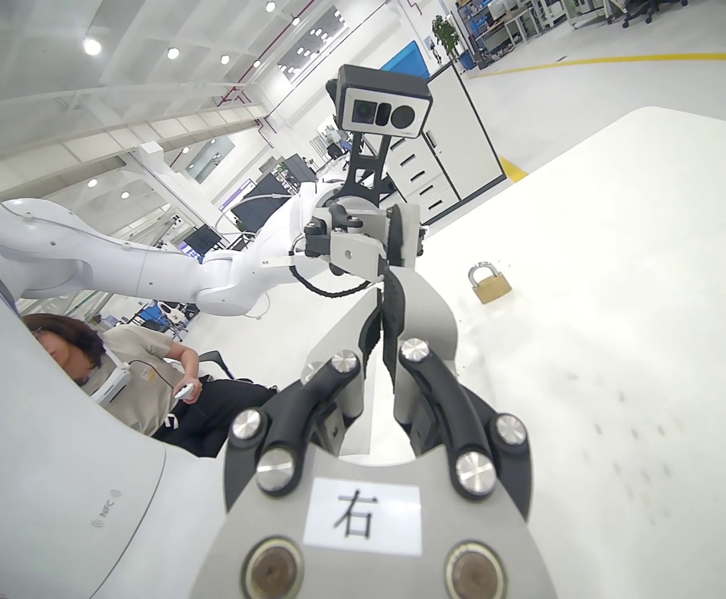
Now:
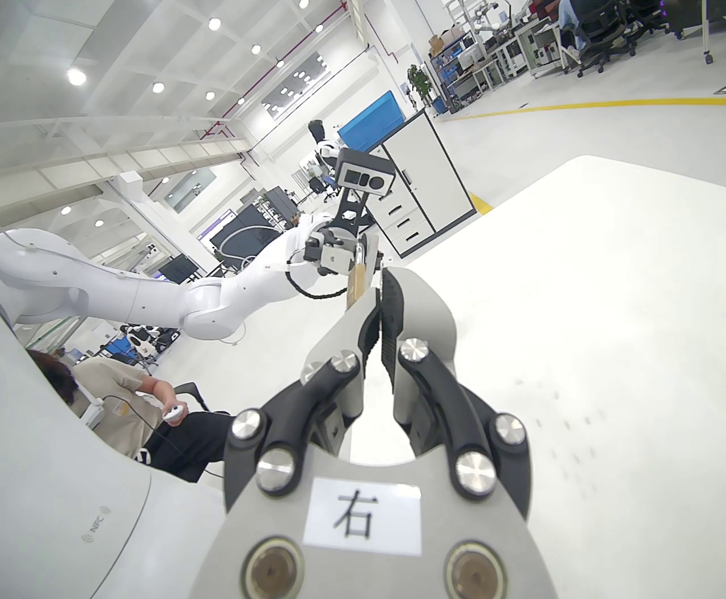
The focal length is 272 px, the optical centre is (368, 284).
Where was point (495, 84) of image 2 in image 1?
[529, 36]
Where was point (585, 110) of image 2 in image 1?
[633, 64]
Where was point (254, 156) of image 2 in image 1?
[271, 122]
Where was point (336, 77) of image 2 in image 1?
[355, 33]
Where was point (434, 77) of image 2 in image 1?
[462, 29]
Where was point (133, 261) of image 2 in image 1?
[160, 231]
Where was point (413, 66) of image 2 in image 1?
[438, 17]
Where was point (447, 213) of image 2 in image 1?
[474, 180]
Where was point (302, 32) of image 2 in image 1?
out of view
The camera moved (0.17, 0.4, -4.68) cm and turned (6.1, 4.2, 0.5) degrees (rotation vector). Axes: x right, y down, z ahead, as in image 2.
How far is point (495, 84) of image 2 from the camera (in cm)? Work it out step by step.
In image 1: (529, 36)
Lens distortion: too large to triangulate
Depth by eye ≈ 523.5 cm
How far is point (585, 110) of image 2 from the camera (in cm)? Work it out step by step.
In image 1: (633, 64)
Lens distortion: too large to triangulate
Depth by eye ≈ 231.3 cm
